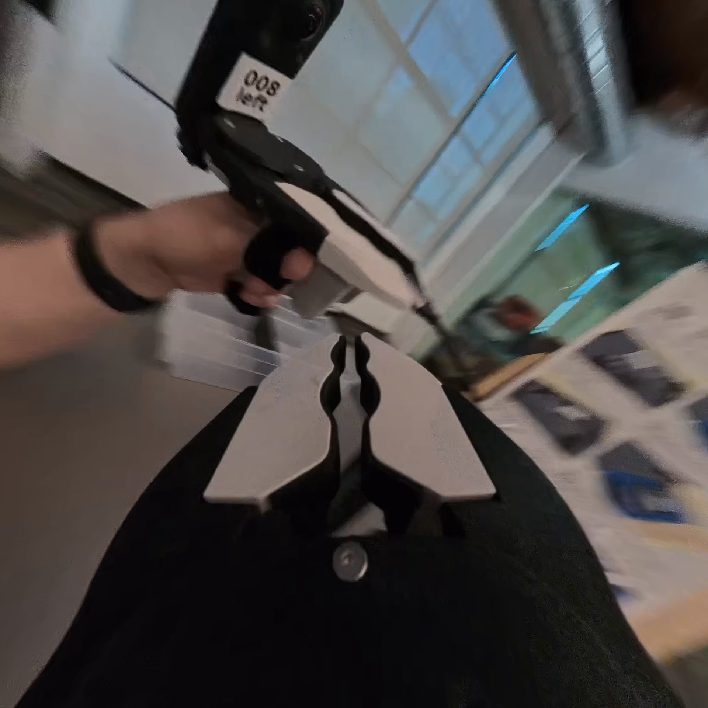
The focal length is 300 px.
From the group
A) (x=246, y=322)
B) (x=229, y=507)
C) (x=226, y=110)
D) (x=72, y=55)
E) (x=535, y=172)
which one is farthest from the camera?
(x=535, y=172)

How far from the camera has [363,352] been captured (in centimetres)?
11.8

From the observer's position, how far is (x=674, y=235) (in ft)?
9.40

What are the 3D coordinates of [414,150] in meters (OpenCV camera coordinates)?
(0.566, -1.898, 2.772)

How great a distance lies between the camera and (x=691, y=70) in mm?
2374

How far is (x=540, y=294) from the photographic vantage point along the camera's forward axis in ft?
14.89

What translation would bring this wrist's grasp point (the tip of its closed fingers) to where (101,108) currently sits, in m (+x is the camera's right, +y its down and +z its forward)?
(-1.639, -1.585, 1.785)

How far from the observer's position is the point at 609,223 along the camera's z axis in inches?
148.19

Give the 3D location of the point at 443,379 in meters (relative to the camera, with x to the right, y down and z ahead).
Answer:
(1.194, 0.337, 3.966)

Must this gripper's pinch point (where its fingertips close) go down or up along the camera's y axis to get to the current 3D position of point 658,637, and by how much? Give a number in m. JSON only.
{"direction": "down", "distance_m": 0.284}

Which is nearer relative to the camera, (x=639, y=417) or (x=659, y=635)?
(x=659, y=635)

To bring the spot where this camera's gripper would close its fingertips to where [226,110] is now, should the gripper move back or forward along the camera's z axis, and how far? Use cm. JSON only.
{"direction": "forward", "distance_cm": 2.5}

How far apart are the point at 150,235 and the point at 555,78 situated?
3.97 m

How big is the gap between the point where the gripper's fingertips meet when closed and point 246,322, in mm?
519

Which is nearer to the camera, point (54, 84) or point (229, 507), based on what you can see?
point (229, 507)

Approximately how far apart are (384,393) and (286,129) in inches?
116.32

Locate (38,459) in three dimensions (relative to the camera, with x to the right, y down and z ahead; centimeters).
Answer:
(-27.7, 9.2, 26.1)

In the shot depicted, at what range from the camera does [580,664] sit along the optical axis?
0.04 meters

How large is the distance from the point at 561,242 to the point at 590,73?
236.3 cm

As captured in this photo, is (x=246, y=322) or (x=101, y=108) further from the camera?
(x=101, y=108)

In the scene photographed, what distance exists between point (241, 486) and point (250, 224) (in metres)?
0.16

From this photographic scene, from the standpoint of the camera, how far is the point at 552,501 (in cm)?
6.3

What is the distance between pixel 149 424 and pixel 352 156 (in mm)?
2944

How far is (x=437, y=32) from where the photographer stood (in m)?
2.29

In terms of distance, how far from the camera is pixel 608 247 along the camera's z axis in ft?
13.88

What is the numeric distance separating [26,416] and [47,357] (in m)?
0.08

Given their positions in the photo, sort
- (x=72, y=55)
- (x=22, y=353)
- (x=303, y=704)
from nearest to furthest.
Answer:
(x=303, y=704)
(x=22, y=353)
(x=72, y=55)
